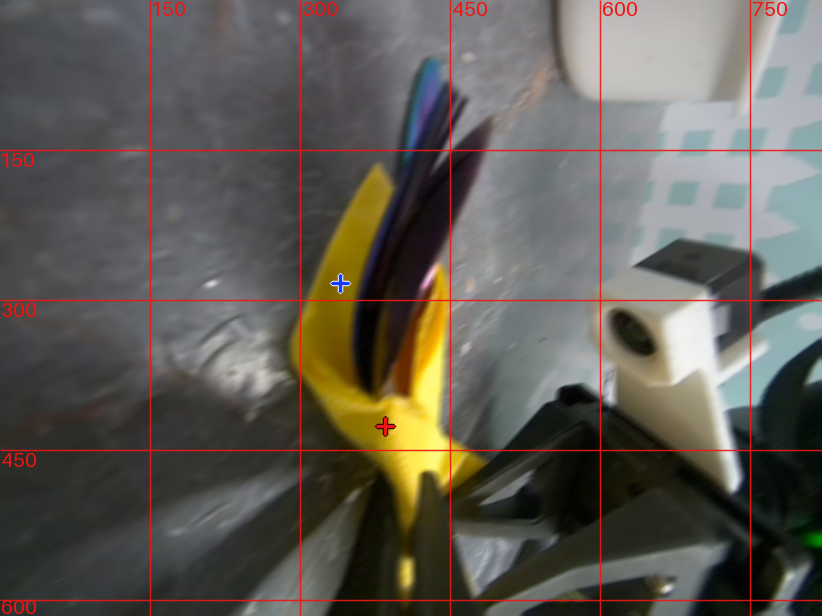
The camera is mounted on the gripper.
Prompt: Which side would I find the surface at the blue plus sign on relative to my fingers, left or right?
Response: left

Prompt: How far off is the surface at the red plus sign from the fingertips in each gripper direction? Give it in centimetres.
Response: 0.4 to the left, 2.8 up, 0.3 back

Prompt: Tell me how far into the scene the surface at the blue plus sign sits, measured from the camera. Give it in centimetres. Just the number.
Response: 7.7

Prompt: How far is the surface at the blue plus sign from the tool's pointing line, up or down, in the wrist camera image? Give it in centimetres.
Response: 5.6 up

